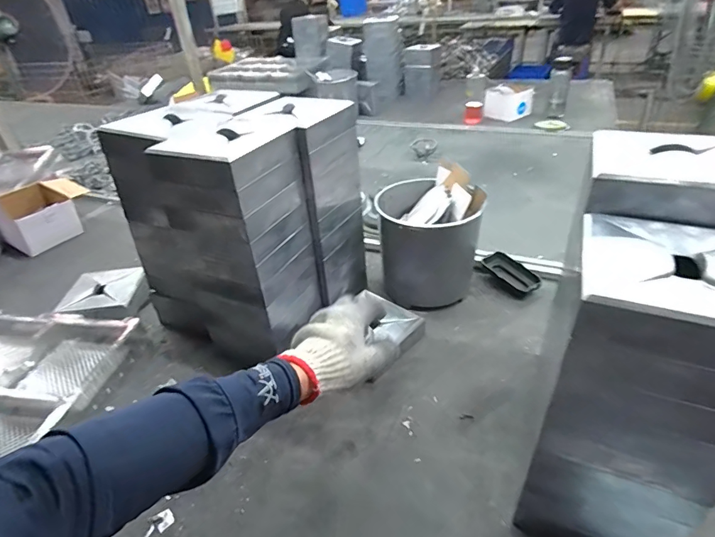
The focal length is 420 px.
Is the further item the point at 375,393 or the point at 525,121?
the point at 525,121

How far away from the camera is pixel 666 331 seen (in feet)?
0.879

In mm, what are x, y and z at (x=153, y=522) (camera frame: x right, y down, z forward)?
(-229, 285, 473)

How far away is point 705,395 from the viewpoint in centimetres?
28.3

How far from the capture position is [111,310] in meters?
0.751

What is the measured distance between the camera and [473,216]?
2.144 feet

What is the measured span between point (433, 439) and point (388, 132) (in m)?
1.223

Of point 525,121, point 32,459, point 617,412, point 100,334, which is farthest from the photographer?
point 525,121

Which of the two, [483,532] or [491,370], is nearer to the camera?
[483,532]

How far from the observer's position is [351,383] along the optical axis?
452 millimetres

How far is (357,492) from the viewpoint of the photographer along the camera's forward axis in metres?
0.486

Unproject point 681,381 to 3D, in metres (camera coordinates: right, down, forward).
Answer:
(0.220, 0.077, 0.287)

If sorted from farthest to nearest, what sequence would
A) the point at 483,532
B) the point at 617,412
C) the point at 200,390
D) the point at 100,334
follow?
the point at 100,334 > the point at 483,532 > the point at 200,390 > the point at 617,412

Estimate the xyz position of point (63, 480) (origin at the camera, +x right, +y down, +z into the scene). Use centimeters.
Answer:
(-19.6, 14.1, 28.1)

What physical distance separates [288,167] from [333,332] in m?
0.228

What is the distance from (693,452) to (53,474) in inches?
17.64

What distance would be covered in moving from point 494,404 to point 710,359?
33.6 cm

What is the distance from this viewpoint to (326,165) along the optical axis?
600 mm

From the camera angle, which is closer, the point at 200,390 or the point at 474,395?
the point at 200,390

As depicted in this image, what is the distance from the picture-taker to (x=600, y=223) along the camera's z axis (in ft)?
1.170

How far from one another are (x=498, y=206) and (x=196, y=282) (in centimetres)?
75.5

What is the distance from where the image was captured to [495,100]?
1.579 metres

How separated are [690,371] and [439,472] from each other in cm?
30.9
